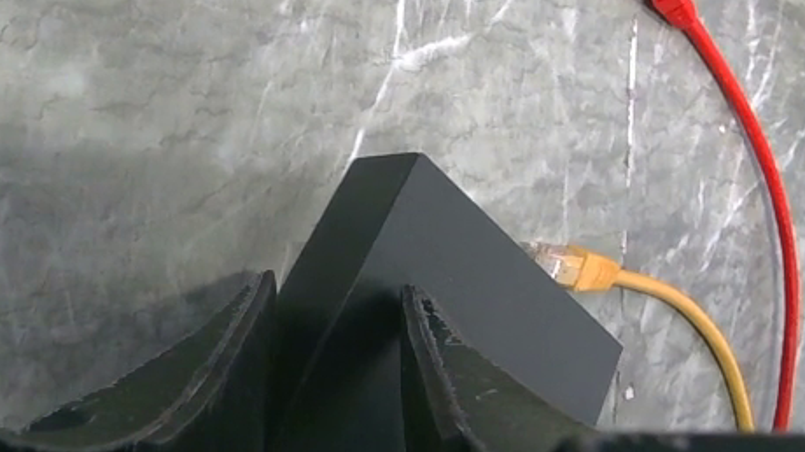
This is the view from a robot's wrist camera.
Checking: how far is the yellow plug at pixel (580, 270) from my camera right now? [mm] Answer: approx. 219 mm
What's the sideways correction so the jaws line up with the yellow plug at pixel (580, 270)? [mm] Answer: 72 mm to the right
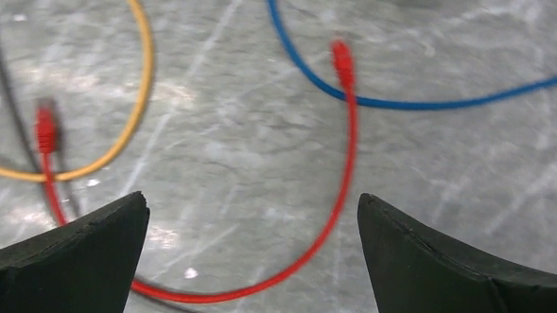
Checking: how far is the red plug at pixel (45, 126) from my camera right now? [mm] Answer: approx. 283 mm
What's the sideways correction so the jaws line up with the red plug at pixel (45, 126)? [mm] Answer: 163 mm to the left
